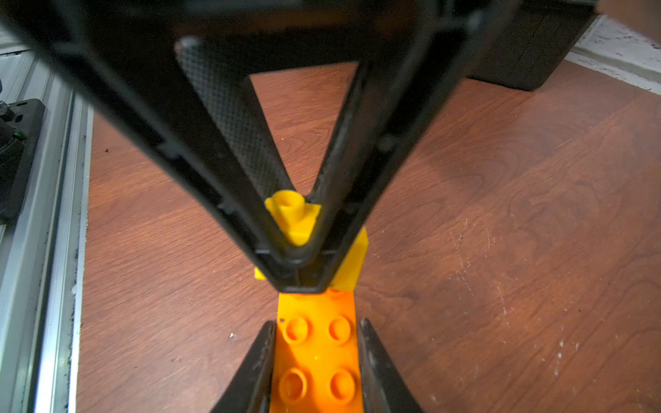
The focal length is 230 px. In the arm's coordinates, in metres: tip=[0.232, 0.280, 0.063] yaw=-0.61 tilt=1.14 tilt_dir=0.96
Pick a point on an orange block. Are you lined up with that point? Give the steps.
Orange block: pixel (315, 364)
Going straight down, the gripper lands at: (320, 334)
Error right in the picture ≈ -0.002 m
Error up in the picture ≈ -0.011 m
Picture right, in the arm's axes = (cos(yaw), sin(yaw)) = (cos(-0.61), sin(-0.61)) = (0.820, -0.573)
Picture up, in the arm's axes = (-sin(yaw), cos(yaw)) = (0.573, 0.820)
Move = error right × picture right + error up × picture up = -0.002 × (0.820, -0.573) + (-0.011) × (0.573, 0.820) = (-0.008, -0.008) m
Goal = tip + move = (0.232, 0.280) + (-0.008, -0.008) = (0.224, 0.272) m
Length of the move = √((-0.008)² + (-0.008)²) = 0.011 m
Lined up (within 0.02 m)? 0.011 < 0.02, so yes
